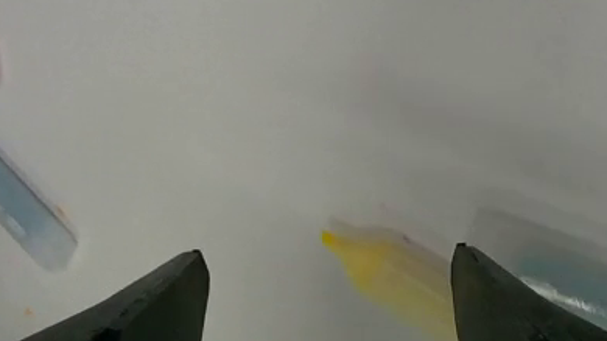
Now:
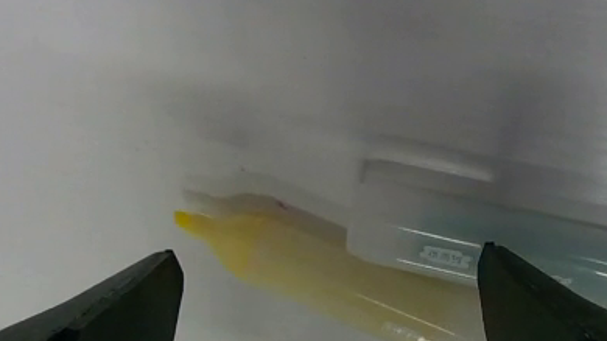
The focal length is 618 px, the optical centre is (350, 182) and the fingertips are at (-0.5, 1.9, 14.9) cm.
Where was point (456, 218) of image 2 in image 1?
[546, 264]
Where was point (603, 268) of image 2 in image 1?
out of view
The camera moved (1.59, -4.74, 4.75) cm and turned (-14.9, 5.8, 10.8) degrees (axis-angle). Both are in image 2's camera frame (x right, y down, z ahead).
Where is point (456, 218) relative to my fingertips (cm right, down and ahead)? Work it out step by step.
In image 1: (546, 264)
Lens distortion: small
With the camera's turn undone = (546, 264) rotated by (14.9, -5.8, -10.8) degrees = (477, 71)
Parallax in y = 71 - 218 = -147 px
Pixels from centre = 71 - 182 = -111 px
Depth = (focal length × move down - pixels from centre × move ahead) / parallax = (618 × (-4.74) - (-111) × 4.75) / (-147) = (-2929.32 - (-527.25)) / (-147) = -2402.07 / (-147) = 16.3 cm
Right of the camera = (x - centre x) × depth / focal length = (456 - 350) × 16.3 / 618 = 2.8 cm
Down from the camera = (y - centre y) × depth / focal length = (218 - 182) × 16.3 / 618 = 0.9 cm
From the fingertips = (right, down, depth) - fingertips = (2.8, 0.9, 16.3) - (-0.5, 1.9, 14.9) = (3.3, -1.0, 1.4) cm
Between the fingers? no
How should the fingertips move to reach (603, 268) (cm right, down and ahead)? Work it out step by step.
In image 1: out of view, so can't triangulate
Depth ≈ 15.4 cm
Right of the camera = (x - centre x) × depth / focal length = (603 - 350) × 15.4 / 618 = 6.3 cm
Down from the camera = (y - centre y) × depth / focal length = (268 - 182) × 15.4 / 618 = 2.1 cm
From the fingertips = (right, down, depth) - fingertips = (6.3, 2.1, 15.4) - (-0.5, 1.9, 14.9) = (6.8, 0.2, 0.5) cm
Between the fingers? no
